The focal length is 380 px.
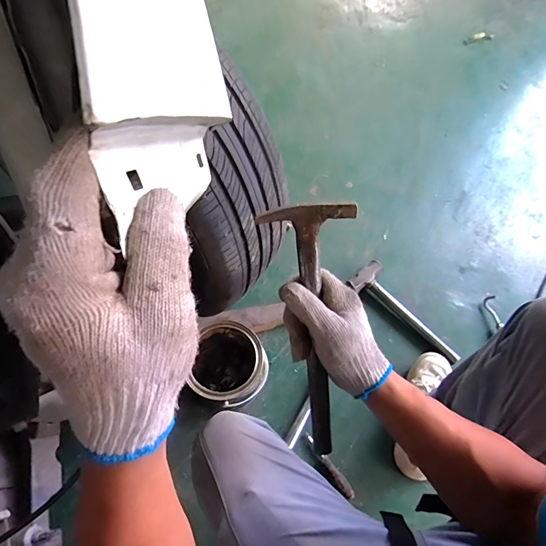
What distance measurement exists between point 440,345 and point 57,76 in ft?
3.00

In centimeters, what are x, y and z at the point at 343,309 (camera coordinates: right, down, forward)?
(7.0, 3.6, 37.4)

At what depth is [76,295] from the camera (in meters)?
0.15

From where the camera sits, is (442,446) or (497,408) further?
(497,408)

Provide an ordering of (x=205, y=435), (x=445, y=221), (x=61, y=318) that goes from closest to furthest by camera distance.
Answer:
(x=61, y=318)
(x=205, y=435)
(x=445, y=221)

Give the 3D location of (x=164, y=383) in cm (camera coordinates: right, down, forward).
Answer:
(-5.1, 5.2, 17.8)

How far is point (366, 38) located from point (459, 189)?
78.5cm

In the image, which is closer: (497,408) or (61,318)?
(61,318)

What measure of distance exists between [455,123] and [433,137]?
0.368ft

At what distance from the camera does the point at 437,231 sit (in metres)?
1.12

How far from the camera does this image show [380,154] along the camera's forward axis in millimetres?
1265

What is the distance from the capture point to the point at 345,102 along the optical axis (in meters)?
1.38

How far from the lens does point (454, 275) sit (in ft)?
3.45

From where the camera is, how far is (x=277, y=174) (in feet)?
1.96

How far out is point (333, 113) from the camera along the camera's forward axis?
1386mm

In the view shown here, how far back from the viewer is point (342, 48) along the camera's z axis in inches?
61.18

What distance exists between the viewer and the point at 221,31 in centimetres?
149.8

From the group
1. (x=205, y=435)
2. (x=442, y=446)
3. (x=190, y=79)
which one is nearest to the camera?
(x=190, y=79)

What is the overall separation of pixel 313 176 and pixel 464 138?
56.6 cm

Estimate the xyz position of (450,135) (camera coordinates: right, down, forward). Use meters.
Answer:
(0.618, -0.480, 1.310)

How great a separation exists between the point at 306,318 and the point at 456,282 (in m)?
0.82

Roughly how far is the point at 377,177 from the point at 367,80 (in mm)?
460

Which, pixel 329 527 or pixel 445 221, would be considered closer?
pixel 329 527
